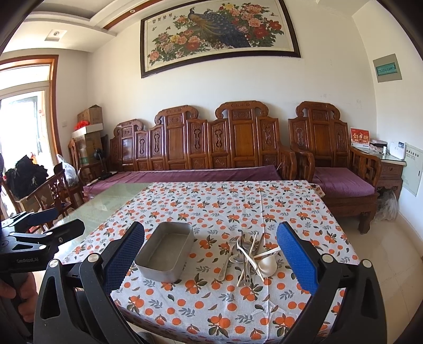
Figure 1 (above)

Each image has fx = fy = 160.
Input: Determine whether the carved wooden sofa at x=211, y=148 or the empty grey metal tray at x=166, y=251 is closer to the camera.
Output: The empty grey metal tray is closer.
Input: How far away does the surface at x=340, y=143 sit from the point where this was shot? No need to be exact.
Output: Looks like 124 centimetres.
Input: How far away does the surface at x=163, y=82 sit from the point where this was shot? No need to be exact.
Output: It's about 158 centimetres away.
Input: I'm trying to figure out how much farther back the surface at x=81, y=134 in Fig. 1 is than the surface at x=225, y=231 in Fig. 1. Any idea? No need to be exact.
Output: Approximately 104 centimetres.
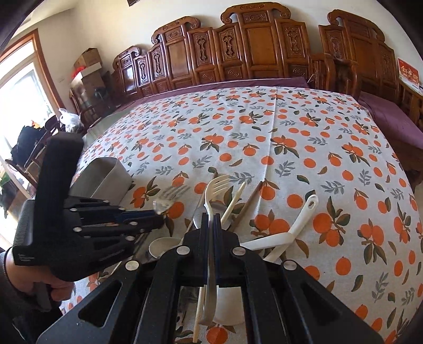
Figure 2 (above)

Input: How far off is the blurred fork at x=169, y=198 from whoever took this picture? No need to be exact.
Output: I'd say 24 centimetres.
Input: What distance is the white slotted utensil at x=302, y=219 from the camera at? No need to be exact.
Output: Estimated at 16 centimetres.
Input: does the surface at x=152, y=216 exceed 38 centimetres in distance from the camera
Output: No
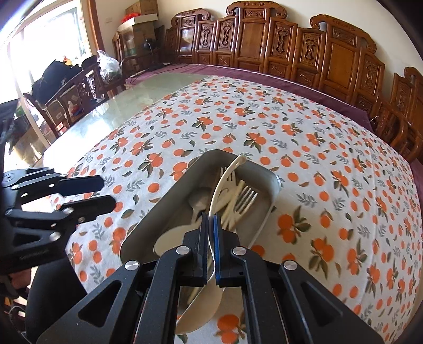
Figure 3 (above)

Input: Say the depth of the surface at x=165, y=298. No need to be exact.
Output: About 5 centimetres from the camera.
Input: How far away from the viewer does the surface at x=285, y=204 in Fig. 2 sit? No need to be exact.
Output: I'd estimate 18 centimetres.
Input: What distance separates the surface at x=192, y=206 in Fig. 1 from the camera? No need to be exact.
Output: Around 72 centimetres.
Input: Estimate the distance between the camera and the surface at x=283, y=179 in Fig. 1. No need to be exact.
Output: Around 120 centimetres.
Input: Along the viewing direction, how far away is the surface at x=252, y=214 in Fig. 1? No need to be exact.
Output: Roughly 61 centimetres from the viewpoint.
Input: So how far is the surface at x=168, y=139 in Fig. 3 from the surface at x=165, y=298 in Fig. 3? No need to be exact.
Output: approx 35 centimetres
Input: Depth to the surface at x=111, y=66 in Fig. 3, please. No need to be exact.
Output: Somewhere near 122 centimetres.
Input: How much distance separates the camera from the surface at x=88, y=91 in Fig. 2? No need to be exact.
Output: Close to 134 centimetres.
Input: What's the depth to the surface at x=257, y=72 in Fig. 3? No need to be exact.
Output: The camera is 105 centimetres from the surface at x=257, y=72 in Fig. 3.
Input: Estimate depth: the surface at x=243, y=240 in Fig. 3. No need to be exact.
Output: It's about 21 centimetres away.
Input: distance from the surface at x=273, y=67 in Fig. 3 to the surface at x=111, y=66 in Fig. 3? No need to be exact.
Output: Straight line: 163 centimetres.
